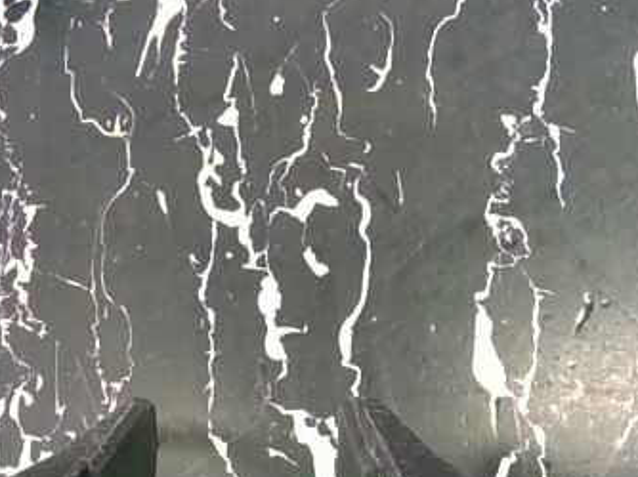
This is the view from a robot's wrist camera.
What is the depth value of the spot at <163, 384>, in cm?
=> approximately 25.9 cm
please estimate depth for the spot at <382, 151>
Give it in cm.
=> approximately 24.7 cm
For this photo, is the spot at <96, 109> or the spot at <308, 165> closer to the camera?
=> the spot at <308, 165>
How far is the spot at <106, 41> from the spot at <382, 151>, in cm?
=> approximately 13.7 cm
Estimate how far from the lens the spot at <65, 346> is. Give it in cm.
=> approximately 28.1 cm
